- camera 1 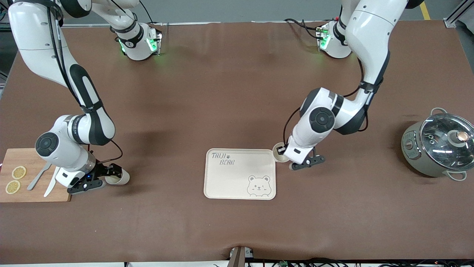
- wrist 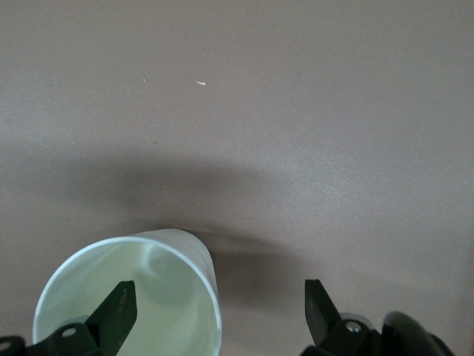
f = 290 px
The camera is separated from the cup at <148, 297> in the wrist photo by 193 mm.
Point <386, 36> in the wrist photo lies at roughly 194 mm from the camera.
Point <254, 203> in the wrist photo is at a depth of 193 mm.
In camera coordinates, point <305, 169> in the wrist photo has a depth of 193 mm.
